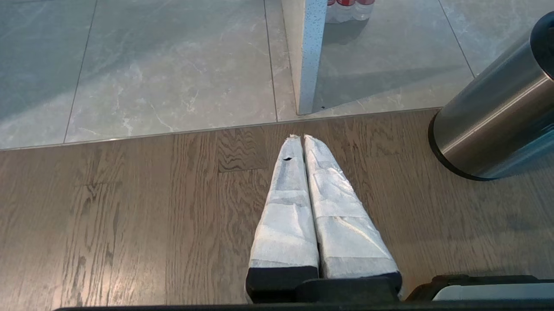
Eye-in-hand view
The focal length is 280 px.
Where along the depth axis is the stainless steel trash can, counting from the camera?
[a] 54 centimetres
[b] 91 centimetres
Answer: [a]
